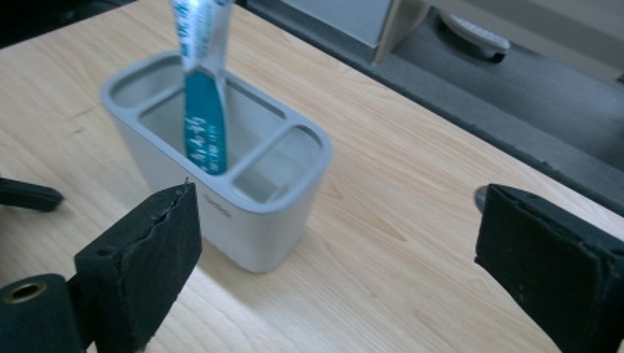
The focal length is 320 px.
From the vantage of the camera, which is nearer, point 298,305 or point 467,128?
point 298,305

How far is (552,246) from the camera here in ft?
0.219

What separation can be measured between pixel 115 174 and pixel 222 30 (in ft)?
0.605

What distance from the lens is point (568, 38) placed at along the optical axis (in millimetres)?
1038

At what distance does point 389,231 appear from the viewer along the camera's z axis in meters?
0.302

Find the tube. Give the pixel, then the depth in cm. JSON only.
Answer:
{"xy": [200, 94], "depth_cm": 20.1}

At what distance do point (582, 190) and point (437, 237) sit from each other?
50.65 inches

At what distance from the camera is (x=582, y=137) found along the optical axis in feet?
4.529

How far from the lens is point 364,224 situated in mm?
303

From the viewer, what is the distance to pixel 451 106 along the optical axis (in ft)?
4.519

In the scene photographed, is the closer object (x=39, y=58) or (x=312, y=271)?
(x=312, y=271)

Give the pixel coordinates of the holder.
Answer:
[221, 177]

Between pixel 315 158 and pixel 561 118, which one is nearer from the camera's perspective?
pixel 315 158

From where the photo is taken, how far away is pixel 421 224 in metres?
0.312

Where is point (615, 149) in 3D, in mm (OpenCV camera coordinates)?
(1310, -116, 1368)

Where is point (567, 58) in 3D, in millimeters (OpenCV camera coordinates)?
(862, -399, 1069)

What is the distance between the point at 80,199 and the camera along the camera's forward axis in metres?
0.276

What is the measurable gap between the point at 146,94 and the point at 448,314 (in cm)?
29.6

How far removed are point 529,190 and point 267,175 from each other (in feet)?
0.976
